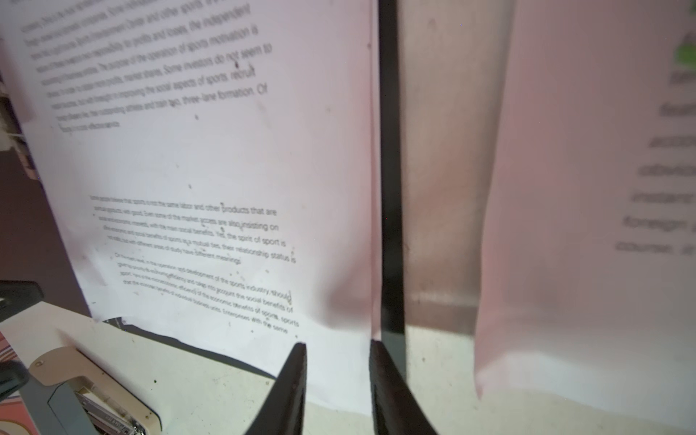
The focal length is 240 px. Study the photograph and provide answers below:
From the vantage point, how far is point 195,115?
4.04 inches

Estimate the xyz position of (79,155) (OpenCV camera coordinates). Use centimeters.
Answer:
(-15.0, -3.4, 14.3)

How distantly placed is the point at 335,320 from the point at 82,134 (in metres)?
0.167

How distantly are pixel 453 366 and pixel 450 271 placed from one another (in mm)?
42

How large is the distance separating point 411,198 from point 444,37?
43mm

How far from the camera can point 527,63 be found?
6.1 centimetres

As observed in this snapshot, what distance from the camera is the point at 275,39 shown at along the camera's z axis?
8.0 centimetres

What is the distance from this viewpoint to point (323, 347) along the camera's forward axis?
0.124 metres

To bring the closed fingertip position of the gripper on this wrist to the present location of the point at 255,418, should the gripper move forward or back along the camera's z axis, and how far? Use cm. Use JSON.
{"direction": "back", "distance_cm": 3.4}

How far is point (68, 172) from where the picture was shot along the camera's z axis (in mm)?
154

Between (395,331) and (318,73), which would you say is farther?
(395,331)

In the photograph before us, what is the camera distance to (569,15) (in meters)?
0.056

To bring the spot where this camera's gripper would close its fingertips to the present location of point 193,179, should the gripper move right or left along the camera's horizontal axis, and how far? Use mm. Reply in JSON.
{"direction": "left", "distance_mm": 65}

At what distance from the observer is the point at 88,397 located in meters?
0.266

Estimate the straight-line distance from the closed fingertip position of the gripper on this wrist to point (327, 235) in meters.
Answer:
0.044

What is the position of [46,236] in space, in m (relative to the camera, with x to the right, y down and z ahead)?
(-0.241, 0.016, 0.204)

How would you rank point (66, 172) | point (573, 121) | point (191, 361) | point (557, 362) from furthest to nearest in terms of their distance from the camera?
point (191, 361)
point (66, 172)
point (557, 362)
point (573, 121)

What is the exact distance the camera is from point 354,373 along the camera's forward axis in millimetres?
122

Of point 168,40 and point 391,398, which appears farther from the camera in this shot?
point 168,40

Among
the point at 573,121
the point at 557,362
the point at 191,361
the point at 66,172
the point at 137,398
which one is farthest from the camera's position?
the point at 137,398

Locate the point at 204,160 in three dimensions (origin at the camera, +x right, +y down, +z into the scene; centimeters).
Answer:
(-5.8, -2.3, 10.9)

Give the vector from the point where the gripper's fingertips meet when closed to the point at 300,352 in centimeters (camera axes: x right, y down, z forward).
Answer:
(-1.1, -0.5, -0.8)

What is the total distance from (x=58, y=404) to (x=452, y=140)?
0.415m

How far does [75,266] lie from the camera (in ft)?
0.627

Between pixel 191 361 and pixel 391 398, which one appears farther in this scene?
pixel 191 361

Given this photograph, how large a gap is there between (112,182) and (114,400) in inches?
10.49

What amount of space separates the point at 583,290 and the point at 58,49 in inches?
9.43
